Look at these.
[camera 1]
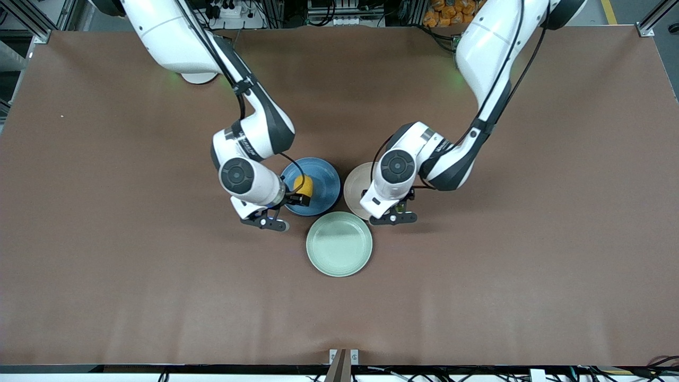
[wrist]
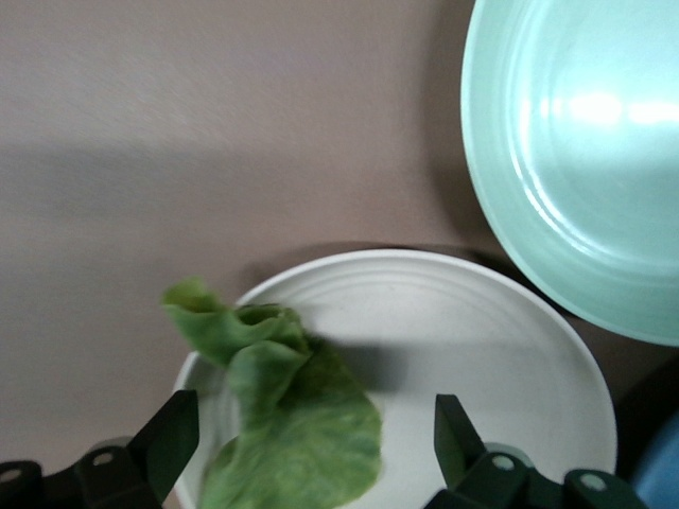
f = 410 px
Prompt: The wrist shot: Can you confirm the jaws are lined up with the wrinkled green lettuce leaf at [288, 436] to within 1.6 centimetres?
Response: no

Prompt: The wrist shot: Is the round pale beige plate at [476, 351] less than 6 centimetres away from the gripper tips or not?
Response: no

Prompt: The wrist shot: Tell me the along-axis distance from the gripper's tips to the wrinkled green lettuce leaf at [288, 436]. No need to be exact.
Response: ~3 centimetres

